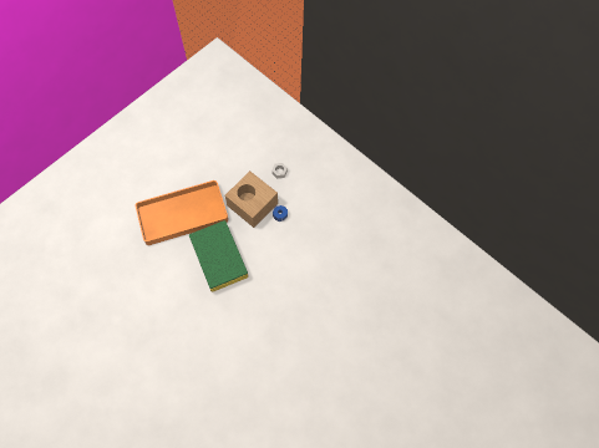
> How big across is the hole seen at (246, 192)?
3.3 cm
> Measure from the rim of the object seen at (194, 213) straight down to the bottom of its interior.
1.7 cm
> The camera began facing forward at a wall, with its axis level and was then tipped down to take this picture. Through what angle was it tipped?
66°
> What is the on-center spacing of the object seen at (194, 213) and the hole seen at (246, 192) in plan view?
12.2 cm
